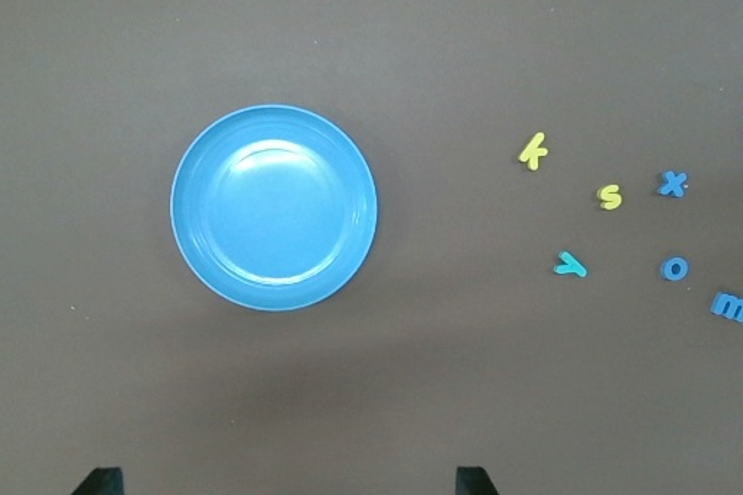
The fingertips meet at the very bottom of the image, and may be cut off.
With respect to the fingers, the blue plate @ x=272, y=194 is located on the left.
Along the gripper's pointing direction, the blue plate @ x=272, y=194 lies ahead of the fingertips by 0.403 metres.
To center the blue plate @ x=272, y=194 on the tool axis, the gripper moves 0.044 metres left and 0.099 metres up.
